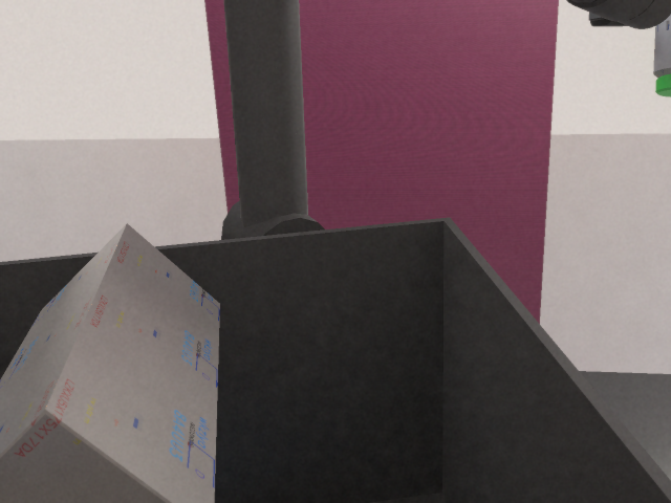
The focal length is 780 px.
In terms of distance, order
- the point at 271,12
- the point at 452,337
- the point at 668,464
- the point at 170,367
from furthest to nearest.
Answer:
the point at 668,464 > the point at 271,12 > the point at 452,337 > the point at 170,367

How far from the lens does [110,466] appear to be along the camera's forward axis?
0.819 ft

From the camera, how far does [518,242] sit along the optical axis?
159.8 cm

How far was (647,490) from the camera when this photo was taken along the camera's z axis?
0.890 feet

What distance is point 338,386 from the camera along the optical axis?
1.764ft

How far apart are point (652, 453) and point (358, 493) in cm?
24.1

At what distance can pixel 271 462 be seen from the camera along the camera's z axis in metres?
0.553

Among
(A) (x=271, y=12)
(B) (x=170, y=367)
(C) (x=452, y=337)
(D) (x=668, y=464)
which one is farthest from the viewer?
(D) (x=668, y=464)

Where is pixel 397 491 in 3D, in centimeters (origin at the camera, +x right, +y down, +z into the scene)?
(4.6, 17.8, 58.0)

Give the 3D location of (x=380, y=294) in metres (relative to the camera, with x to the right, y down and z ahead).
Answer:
(0.029, 0.029, 0.516)

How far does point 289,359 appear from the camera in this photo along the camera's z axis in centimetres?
52.4

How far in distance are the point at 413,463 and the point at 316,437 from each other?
7.8 cm

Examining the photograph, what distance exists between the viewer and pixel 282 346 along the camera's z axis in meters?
0.520

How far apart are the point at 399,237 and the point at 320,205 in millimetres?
1132

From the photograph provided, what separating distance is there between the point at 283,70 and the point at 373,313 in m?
0.190

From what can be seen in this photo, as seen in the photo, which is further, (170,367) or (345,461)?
(345,461)

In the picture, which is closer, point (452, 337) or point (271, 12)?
point (452, 337)

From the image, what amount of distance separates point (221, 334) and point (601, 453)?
0.272 m

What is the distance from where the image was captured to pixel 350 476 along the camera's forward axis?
0.568 metres

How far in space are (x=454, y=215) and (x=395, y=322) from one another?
109.5 centimetres

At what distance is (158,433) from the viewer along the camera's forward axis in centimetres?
28.5

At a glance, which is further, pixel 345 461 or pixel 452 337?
pixel 345 461

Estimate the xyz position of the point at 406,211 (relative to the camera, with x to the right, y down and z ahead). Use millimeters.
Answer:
(145, -83, 1606)
